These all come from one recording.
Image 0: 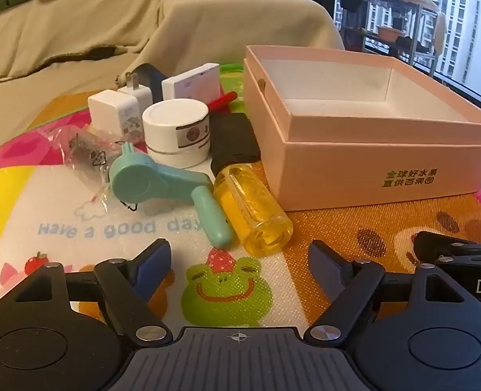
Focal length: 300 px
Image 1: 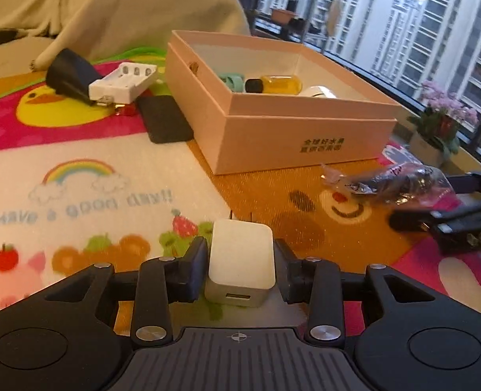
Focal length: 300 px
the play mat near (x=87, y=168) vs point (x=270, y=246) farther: The play mat near (x=87, y=168)
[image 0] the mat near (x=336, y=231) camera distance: 182mm
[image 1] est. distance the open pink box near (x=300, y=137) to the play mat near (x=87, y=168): 168mm
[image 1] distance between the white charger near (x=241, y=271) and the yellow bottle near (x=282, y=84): 302mm
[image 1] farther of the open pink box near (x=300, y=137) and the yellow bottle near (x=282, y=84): The yellow bottle
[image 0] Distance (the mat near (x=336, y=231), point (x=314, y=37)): 370mm
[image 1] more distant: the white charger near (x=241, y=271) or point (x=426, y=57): Point (x=426, y=57)
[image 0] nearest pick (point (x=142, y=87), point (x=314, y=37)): Point (x=142, y=87)
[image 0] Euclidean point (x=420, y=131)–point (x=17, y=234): 287mm
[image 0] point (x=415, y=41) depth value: 1630mm
